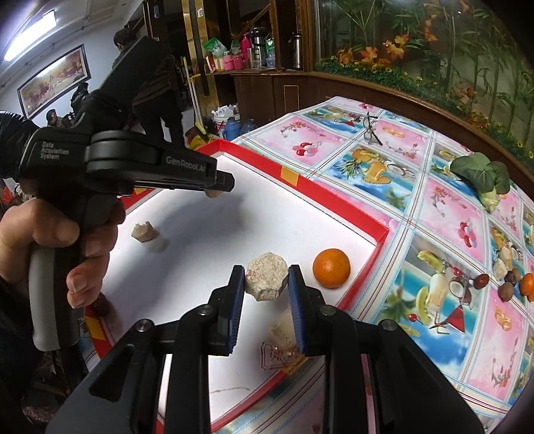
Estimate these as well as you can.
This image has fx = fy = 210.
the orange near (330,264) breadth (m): 0.029
